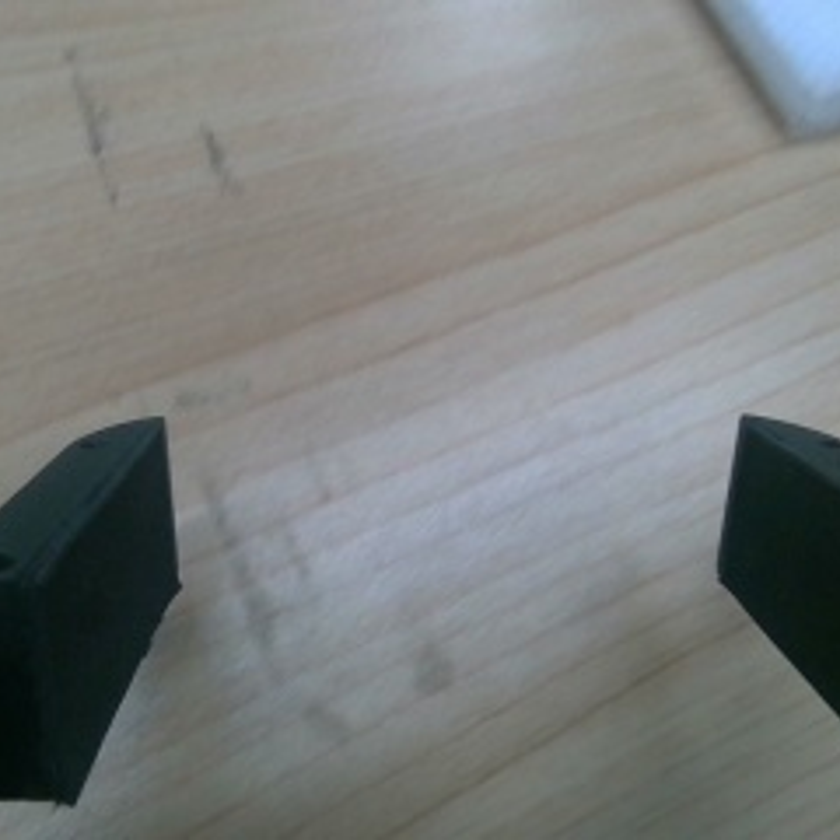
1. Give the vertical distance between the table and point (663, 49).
0.0 inches
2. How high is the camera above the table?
4.6 inches
